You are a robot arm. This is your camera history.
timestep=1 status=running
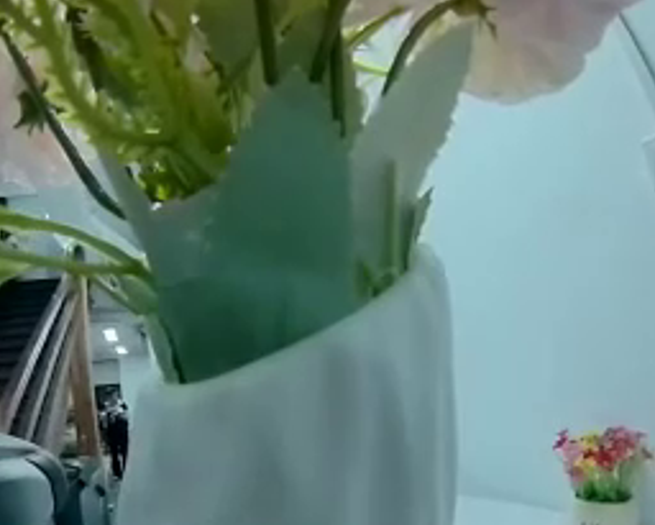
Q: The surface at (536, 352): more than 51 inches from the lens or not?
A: no
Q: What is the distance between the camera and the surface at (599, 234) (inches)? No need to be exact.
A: ~26 inches
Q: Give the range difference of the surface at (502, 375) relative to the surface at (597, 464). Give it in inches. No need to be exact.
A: ~13 inches
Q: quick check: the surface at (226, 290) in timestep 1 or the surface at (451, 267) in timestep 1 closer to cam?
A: the surface at (226, 290) in timestep 1
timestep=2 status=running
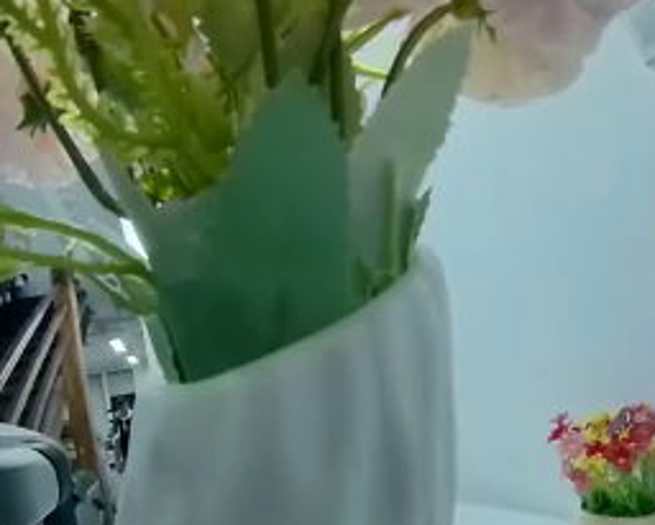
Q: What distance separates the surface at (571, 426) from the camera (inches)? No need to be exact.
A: ~16 inches
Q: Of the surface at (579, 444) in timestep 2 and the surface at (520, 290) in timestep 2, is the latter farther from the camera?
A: yes
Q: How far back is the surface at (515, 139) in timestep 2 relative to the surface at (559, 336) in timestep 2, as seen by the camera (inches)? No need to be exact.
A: ~3 inches
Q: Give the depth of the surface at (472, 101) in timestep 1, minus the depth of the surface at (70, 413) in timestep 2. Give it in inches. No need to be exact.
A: -56 inches
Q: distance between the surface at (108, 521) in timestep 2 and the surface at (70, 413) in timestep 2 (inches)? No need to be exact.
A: ~36 inches
